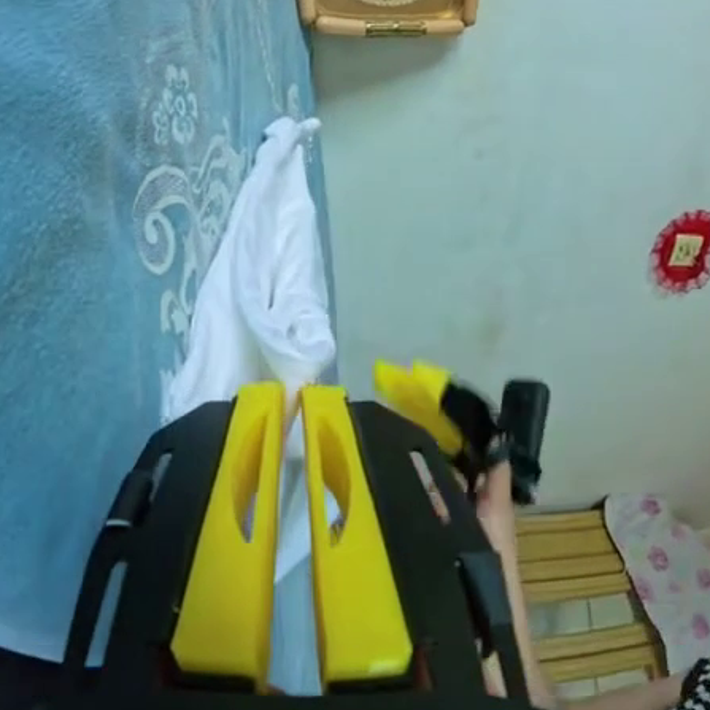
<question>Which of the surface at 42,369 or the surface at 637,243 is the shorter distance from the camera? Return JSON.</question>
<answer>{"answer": "surface at 42,369"}</answer>
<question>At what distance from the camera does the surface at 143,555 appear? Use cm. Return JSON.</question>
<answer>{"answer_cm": 6.8}</answer>
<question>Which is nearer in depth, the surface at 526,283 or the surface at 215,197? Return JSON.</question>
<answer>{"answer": "surface at 215,197"}</answer>
